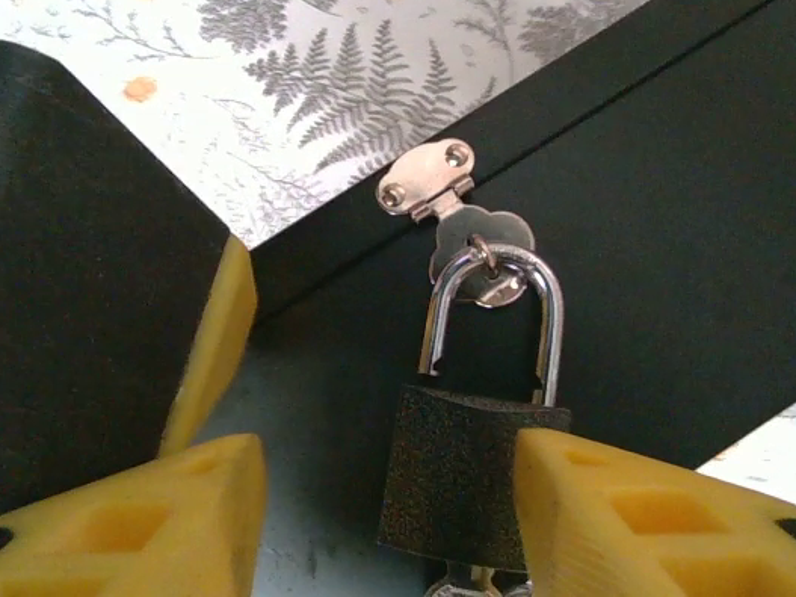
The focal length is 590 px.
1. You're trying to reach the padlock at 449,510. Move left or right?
Hmm, right.
